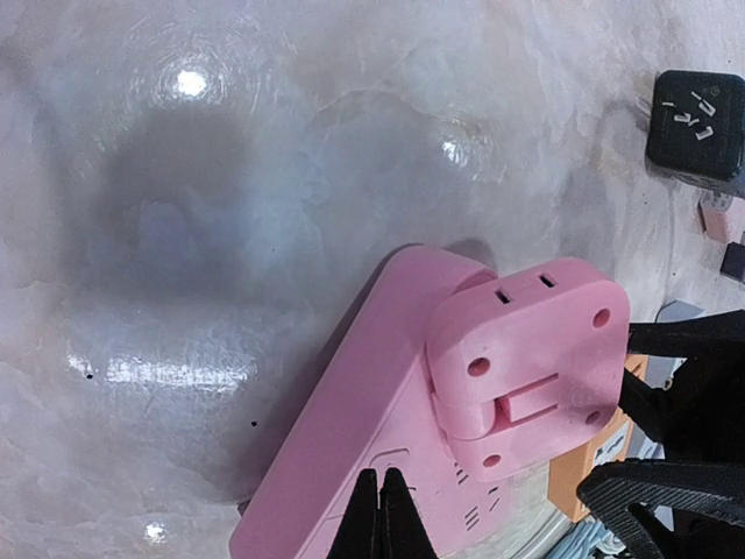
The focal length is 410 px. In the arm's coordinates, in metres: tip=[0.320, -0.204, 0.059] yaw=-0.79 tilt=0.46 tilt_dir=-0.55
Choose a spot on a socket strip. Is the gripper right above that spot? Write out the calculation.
Socket strip: at (338, 431)
Going straight down, the gripper lands at: (349, 441)
Error right in the image ≈ -0.001 m
Error up in the image ≈ 0.000 m
Image right, in the arm's axes = (cos(yaw), sin(yaw)) = (cos(-0.79), sin(-0.79)) = (0.704, -0.710)
Image up, in the arm's axes = (-sin(yaw), cos(yaw)) = (0.710, 0.704)
Move = error right · image right + error up · image up = -0.001 · (0.704, -0.710) + 0.000 · (0.710, 0.704) = (-0.001, 0.001) m
Goal = tip + move = (0.320, -0.204) + (-0.001, 0.001) = (0.319, -0.203) m
Distance to move = √((-0.001)² + 0.001²) = 0.001 m
Lined up (within 0.02 m)? 0.001 < 0.02, so yes
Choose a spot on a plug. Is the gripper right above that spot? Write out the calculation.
Plug: at (529, 349)
Going straight down, the gripper lands at: (349, 441)
Error right in the image ≈ 0.040 m
Error up in the image ≈ 0.029 m
Image right, in the arm's axes = (cos(yaw), sin(yaw)) = (cos(-0.79), sin(-0.79)) = (0.704, -0.710)
Image up, in the arm's axes = (-sin(yaw), cos(yaw)) = (0.710, 0.704)
Move = error right · image right + error up · image up = 0.040 · (0.704, -0.710) + 0.029 · (0.710, 0.704) = (0.049, -0.008) m
Goal = tip + move = (0.320, -0.204) + (0.049, -0.008) = (0.369, -0.212) m
Distance to move = √(0.049² + (-0.008)²) = 0.050 m
Lined up (within 0.02 m)? 0.050 ≥ 0.02, so no
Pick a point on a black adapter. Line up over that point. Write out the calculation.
Black adapter: at (696, 122)
Going straight down, the gripper lands at: (349, 441)
Error right in the image ≈ 0.190 m
Error up in the image ≈ 0.098 m
Image right, in the arm's axes = (cos(yaw), sin(yaw)) = (cos(-0.79), sin(-0.79)) = (0.704, -0.710)
Image up, in the arm's axes = (-sin(yaw), cos(yaw)) = (0.710, 0.704)
Move = error right · image right + error up · image up = 0.190 · (0.704, -0.710) + 0.098 · (0.710, 0.704) = (0.203, -0.066) m
Goal = tip + move = (0.320, -0.204) + (0.203, -0.066) = (0.523, -0.270) m
Distance to move = √(0.203² + (-0.066)²) = 0.213 m
Lined up to begin with (within 0.02 m)? 0.213 ≥ 0.02, so no
